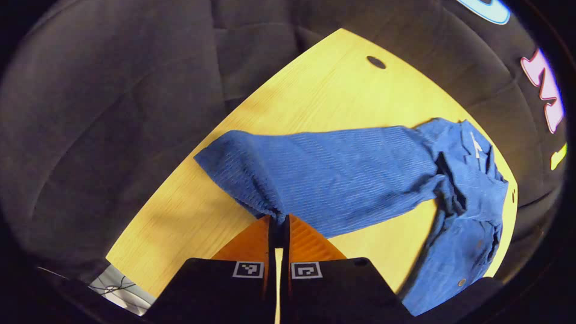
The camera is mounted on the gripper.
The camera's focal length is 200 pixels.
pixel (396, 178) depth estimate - 8.5 inches.
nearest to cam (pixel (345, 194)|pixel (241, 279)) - Pixel (241, 279).
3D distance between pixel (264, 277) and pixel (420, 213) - 9.5 inches.
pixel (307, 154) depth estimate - 8.1 inches.
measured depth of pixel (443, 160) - 9.0 inches.
